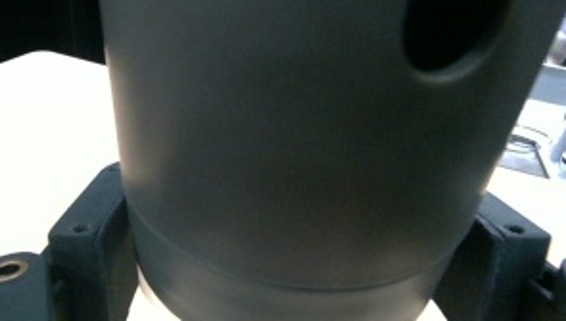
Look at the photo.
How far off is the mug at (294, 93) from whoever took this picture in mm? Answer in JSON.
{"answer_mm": 47}
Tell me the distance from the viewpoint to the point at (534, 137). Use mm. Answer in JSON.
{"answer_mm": 1994}
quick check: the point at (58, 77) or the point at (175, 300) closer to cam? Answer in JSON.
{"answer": "point at (175, 300)"}
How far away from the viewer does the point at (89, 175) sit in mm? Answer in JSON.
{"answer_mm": 382}
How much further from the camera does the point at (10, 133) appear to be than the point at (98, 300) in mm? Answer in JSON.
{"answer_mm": 350}
